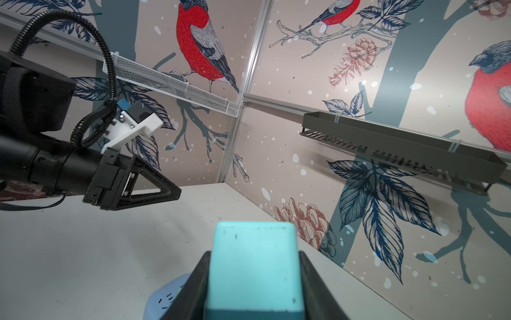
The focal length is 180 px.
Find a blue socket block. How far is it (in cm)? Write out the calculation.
Position in the image: (254, 284)
Edges: (209, 271), (300, 271)
Span in the image = 300 - 209 = 91 px
Actual span ≈ 3.9 cm
Depth = focal length · actual span / span in the image = 180 · 3.9 / 91 = 7.7 cm
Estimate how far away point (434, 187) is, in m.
0.479
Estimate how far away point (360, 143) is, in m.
0.443
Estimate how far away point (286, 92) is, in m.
0.769
